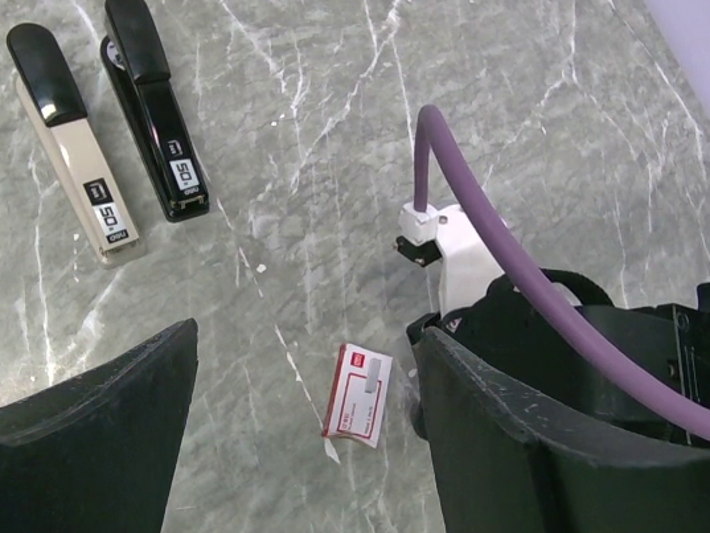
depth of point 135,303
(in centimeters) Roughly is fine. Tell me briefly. From the viewpoint of this photo, point 135,303 is 34 centimeters away.
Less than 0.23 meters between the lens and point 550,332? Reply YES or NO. YES
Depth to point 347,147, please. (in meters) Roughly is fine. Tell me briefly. Point 347,147 sits 0.44 meters from the camera.
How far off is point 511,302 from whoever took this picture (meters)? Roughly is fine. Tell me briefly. Along the camera's viewing axis, point 511,302 is 0.19 meters out.
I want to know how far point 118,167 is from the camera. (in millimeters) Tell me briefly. Point 118,167 appears at a camera distance of 361 millimeters.
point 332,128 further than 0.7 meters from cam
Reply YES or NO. NO
